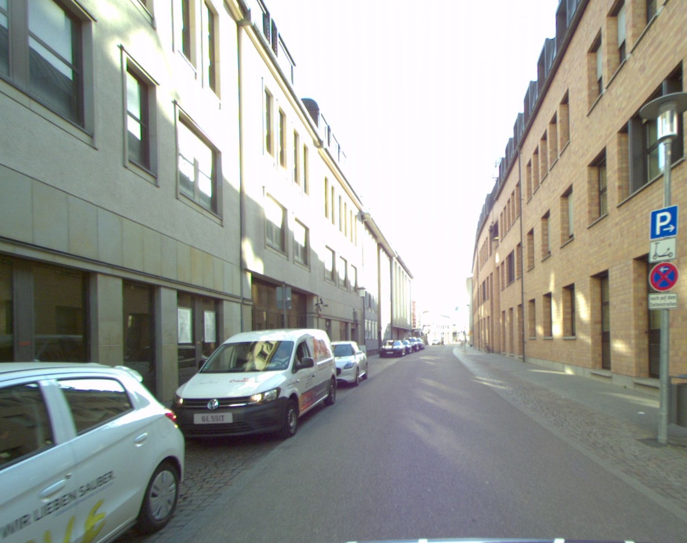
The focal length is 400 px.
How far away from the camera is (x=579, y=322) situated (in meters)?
13.2

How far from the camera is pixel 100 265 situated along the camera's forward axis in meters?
8.26

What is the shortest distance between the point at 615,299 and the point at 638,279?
122 centimetres

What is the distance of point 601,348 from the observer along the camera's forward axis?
1189 centimetres

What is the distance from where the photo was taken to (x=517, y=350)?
78.0ft

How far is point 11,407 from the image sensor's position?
2681 mm

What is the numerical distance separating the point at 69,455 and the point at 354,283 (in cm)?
2815

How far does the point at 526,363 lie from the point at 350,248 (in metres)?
14.7

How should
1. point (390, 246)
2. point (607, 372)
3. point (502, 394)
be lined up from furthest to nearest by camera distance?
point (390, 246), point (607, 372), point (502, 394)

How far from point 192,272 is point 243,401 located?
6039mm

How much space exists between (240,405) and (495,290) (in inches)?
1194

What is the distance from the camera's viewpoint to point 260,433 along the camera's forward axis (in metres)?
5.83

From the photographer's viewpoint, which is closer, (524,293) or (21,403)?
(21,403)

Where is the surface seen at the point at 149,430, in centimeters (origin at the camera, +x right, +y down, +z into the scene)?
(-162, 139, 370)

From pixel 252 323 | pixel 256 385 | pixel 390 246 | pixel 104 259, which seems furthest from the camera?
pixel 390 246

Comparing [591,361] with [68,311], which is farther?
[591,361]

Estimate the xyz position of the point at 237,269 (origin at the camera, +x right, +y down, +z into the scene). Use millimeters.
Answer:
(-3178, 54, 14021)

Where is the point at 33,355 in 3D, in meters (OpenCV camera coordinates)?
(-4.51, 1.34, 6.98)

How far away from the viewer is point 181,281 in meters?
10.7

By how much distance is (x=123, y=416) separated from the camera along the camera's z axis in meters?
3.50

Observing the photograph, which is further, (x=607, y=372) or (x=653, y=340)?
(x=607, y=372)

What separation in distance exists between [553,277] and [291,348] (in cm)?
1363

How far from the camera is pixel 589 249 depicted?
12.6 meters
